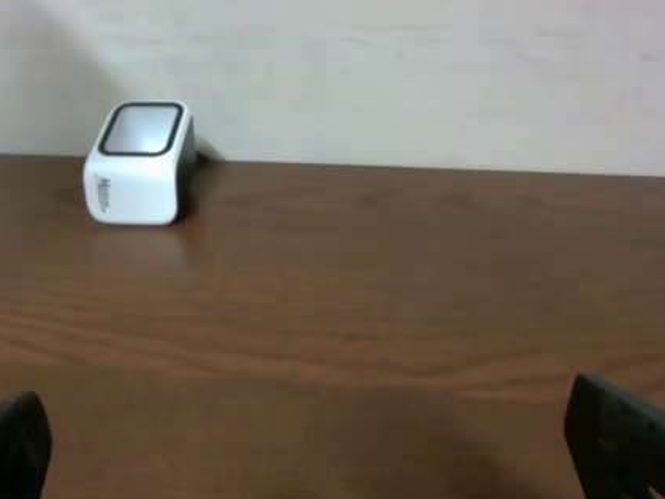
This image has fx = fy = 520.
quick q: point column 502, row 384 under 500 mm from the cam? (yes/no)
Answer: Yes
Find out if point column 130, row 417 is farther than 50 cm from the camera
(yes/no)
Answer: No
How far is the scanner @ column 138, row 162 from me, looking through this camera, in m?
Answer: 0.450 m
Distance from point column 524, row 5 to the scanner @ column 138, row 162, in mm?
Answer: 404 mm
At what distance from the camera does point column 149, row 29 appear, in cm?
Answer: 53.8 cm
